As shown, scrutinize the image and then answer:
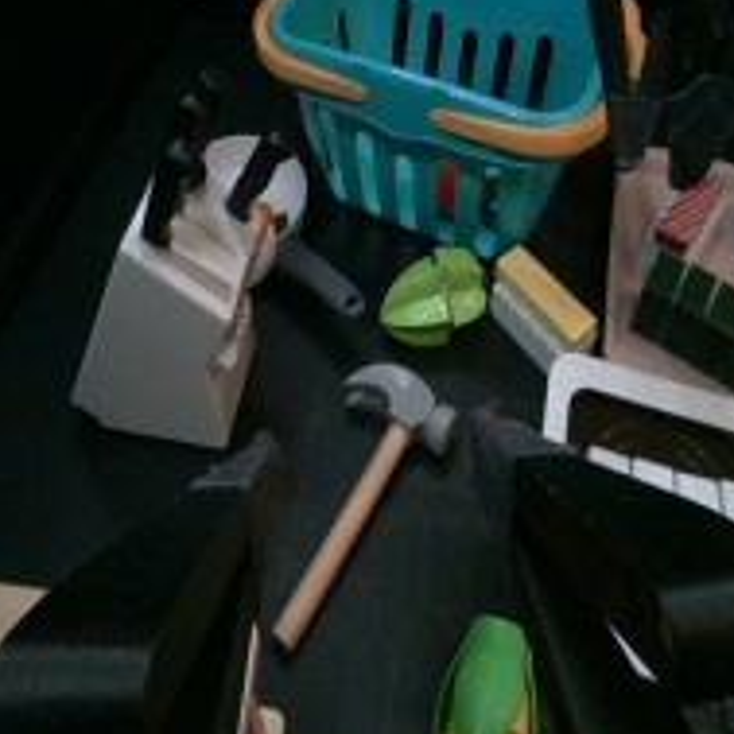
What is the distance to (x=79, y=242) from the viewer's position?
0.445 meters

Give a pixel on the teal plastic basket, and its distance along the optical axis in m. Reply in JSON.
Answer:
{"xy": [452, 48], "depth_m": 0.505}

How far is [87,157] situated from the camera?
18.91 inches

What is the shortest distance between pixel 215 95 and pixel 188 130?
0.020 m

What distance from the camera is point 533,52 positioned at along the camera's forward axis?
482 millimetres

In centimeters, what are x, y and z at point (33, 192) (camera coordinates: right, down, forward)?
(-24.4, -9.6, 43.8)

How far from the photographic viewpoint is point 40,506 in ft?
1.128

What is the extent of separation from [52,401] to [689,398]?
390 millimetres

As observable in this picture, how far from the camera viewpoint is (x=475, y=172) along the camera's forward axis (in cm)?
39.7

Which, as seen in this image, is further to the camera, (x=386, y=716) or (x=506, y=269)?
(x=506, y=269)

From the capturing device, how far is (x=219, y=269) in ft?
1.016

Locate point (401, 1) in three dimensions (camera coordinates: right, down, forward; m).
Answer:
(0.029, -0.230, 0.506)

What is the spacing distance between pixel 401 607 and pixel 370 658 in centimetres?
2.6

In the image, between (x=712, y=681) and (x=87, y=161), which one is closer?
(x=712, y=681)

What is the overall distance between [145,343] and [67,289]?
0.471ft

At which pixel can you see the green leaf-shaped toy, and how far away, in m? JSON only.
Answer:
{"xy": [436, 297], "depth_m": 0.396}

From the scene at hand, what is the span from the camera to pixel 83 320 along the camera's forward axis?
41.0 cm

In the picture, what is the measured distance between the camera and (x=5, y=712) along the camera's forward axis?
0.225 ft
